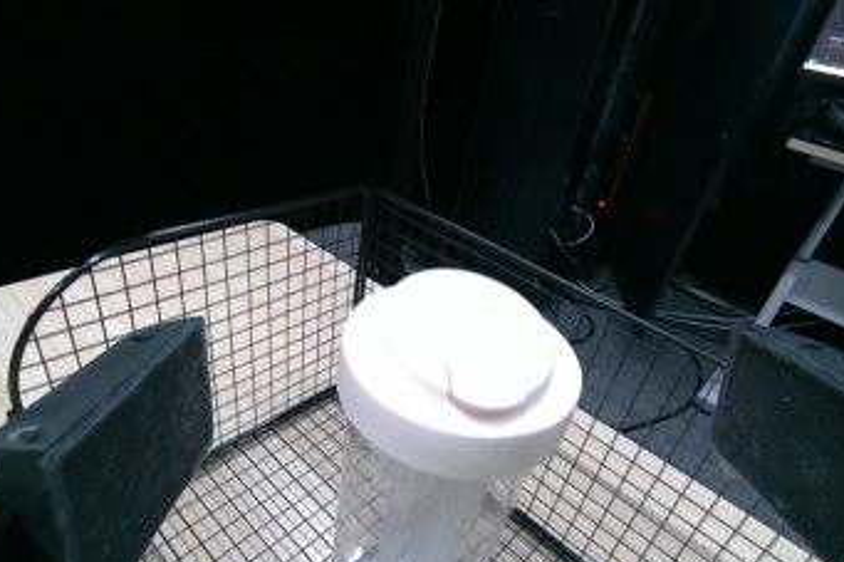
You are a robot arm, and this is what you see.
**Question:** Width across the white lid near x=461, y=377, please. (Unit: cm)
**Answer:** approx. 7.9cm

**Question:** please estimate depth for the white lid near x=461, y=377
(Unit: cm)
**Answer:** approx. 16.0cm

